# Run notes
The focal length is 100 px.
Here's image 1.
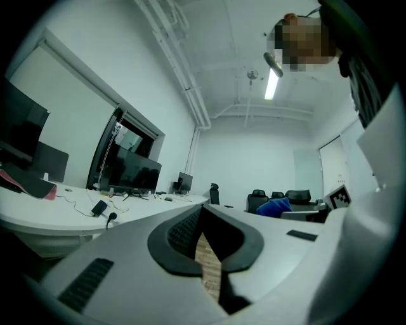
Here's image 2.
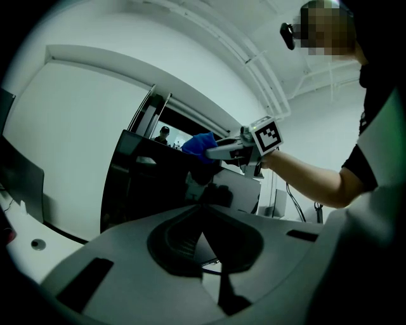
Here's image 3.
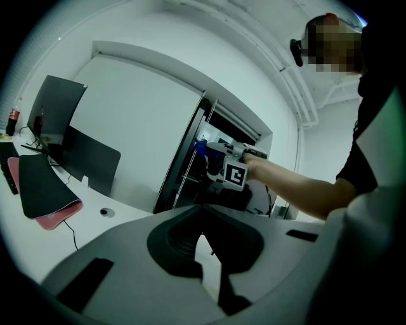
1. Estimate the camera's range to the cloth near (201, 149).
1.1 feet.
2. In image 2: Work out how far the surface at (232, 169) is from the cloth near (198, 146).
2.2 feet.
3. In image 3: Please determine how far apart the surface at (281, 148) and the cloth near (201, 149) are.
4.3 feet.
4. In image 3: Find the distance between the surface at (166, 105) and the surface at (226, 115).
2.0 feet.
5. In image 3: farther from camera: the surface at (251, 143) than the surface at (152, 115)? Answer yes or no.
Yes.
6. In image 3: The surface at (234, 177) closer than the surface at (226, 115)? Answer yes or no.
Yes.
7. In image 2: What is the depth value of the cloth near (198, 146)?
0.8 feet.
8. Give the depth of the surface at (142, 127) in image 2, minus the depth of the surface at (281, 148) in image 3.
-1.5 feet.
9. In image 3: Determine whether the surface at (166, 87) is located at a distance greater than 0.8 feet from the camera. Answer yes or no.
Yes.
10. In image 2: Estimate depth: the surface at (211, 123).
2.9 feet.
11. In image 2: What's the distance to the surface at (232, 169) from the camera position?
2.8 feet.
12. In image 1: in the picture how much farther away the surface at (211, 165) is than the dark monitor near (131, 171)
6.3 feet.
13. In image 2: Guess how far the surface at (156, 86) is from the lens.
1.9 feet.
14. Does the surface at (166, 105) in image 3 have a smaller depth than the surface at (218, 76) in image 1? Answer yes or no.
Yes.
